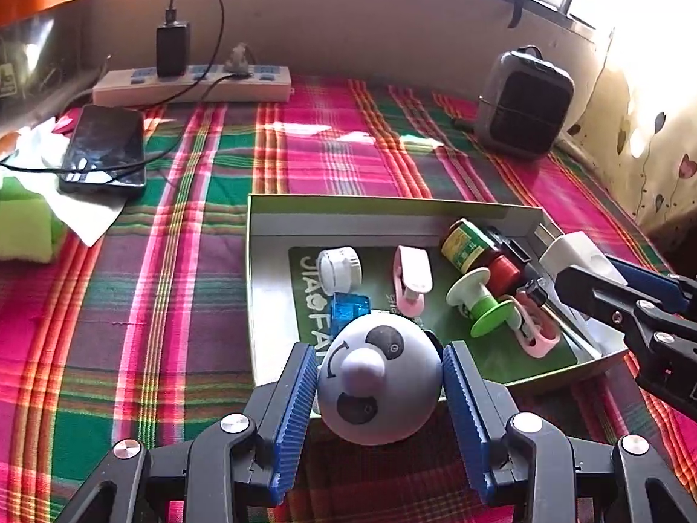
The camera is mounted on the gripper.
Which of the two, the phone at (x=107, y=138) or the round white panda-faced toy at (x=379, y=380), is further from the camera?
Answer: The phone
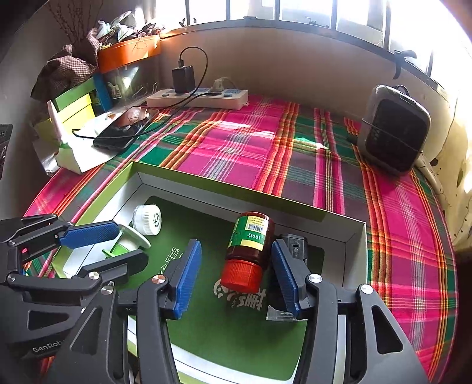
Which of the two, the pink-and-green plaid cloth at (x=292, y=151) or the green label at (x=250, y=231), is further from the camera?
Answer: The pink-and-green plaid cloth
